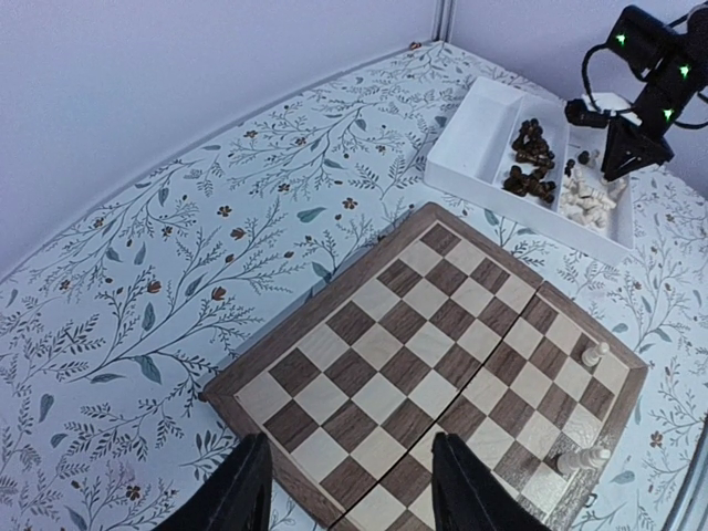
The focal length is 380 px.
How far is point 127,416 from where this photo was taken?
273 mm

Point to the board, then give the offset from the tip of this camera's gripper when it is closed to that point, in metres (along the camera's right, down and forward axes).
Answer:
(443, 366), offset (0.072, 0.032, 0.189)

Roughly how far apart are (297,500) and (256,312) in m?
0.171

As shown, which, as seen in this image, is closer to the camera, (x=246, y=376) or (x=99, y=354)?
(x=246, y=376)

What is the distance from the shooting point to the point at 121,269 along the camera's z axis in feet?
1.186

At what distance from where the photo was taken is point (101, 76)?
34.4 cm

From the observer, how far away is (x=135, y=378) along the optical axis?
11.56 inches

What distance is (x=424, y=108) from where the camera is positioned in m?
0.533

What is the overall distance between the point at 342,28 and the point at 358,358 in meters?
0.550

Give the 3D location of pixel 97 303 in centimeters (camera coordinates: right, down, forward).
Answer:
(-26.7, 4.6, 33.6)

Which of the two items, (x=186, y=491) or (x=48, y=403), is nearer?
(x=186, y=491)

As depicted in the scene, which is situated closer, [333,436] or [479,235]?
[333,436]

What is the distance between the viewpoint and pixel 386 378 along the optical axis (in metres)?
0.278

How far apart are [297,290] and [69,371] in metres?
0.250

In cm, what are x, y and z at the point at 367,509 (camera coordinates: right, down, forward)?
(1.2, 17.1, 22.1)

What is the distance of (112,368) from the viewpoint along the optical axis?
29.7 centimetres

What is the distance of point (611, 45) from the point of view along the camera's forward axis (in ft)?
1.060

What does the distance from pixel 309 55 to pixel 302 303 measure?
43.4 cm
